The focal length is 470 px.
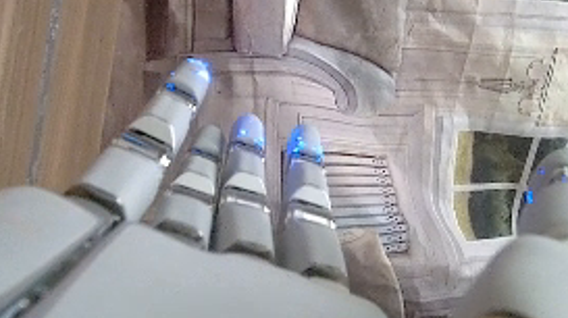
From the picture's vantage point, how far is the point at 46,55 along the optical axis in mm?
357

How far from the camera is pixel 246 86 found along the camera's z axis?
591 millimetres

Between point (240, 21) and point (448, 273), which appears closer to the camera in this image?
point (240, 21)

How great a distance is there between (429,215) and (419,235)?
1.82 inches

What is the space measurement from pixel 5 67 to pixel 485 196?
0.684m

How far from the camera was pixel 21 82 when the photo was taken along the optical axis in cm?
32.0

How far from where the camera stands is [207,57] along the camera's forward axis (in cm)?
59.0

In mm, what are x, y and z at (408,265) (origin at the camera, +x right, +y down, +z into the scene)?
(176, 136, 650)

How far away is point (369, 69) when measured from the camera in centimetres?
67.0

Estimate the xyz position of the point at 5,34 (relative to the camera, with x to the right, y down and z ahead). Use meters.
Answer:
(-0.166, -0.069, 0.281)

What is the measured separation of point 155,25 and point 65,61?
21.4 centimetres

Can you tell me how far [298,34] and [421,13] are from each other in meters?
0.175

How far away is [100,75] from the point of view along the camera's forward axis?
1.811 feet

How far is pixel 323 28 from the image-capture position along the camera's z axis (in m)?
0.660

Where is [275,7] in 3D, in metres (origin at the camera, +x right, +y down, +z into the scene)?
(-0.010, -0.189, 0.619)

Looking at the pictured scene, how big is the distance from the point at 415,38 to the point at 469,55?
8.3cm

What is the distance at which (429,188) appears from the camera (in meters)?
0.709

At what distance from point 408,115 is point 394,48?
97 mm

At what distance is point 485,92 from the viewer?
0.685m
